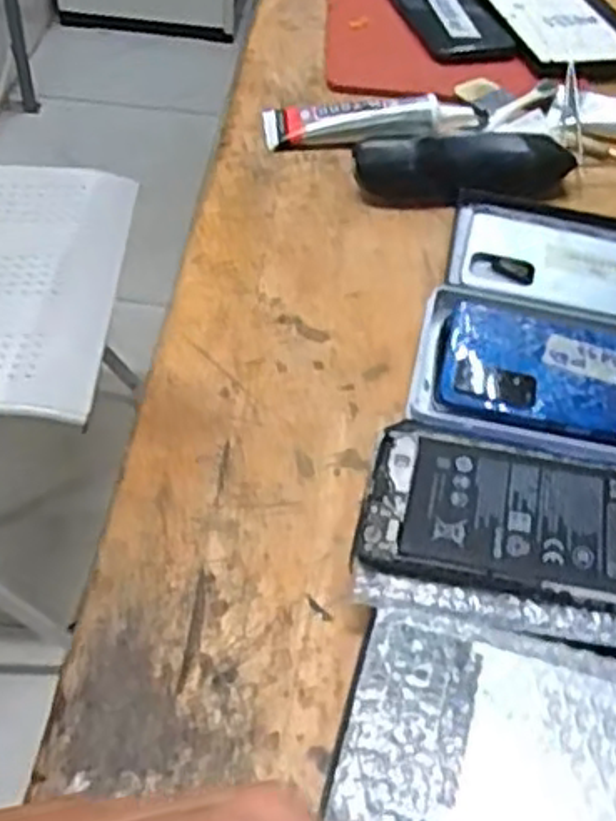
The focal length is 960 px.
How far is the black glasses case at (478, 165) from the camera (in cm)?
60.9
